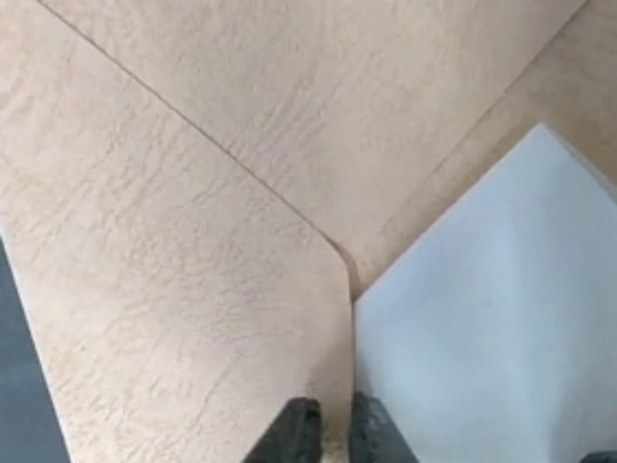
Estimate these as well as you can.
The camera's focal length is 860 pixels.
(1) Estimate the true distance between the surface at column 317, row 117 and the surface at column 506, row 163. Roughly is fine.
Solution: Straight line: 30 millimetres.
(2) What's the camera's distance to the surface at column 233, row 163? Roughly is fine.
Solution: It's 139 millimetres away.
(3) How far does the surface at column 317, row 117 lie from the point of view of this shot? Roughly is fine.
Solution: About 134 millimetres from the camera.
(4) Find the distance between the surface at column 124, row 187 and the camera. Roughly is fine.
Solution: Estimated at 143 millimetres.
(5) Report the depth value at the surface at column 528, row 163. Roughly is fine.
Solution: 130 millimetres.
(6) Work out how far the surface at column 420, row 36 is from the camera's viewpoint. Roughly is fine.
Solution: The depth is 128 millimetres.
